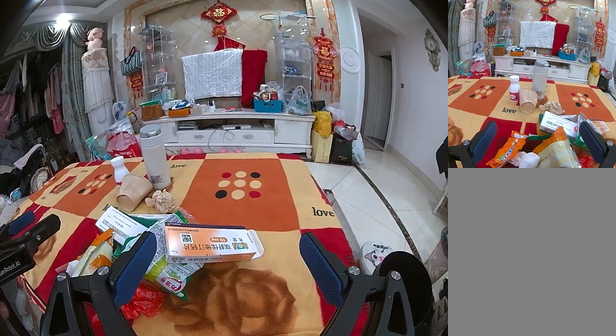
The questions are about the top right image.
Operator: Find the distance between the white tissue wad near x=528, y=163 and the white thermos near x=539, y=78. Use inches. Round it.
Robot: Straight line: 13 inches.
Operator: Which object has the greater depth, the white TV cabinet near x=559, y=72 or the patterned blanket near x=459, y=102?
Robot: Probably the white TV cabinet.
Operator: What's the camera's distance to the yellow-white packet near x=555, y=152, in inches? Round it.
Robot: The depth is 6 inches.
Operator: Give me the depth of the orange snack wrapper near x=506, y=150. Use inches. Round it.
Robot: Around 8 inches.
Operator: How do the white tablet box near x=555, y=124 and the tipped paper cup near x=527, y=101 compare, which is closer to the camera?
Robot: Pretty sure it's the white tablet box.
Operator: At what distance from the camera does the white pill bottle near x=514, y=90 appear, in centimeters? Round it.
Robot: The white pill bottle near x=514, y=90 sits about 41 centimeters away.
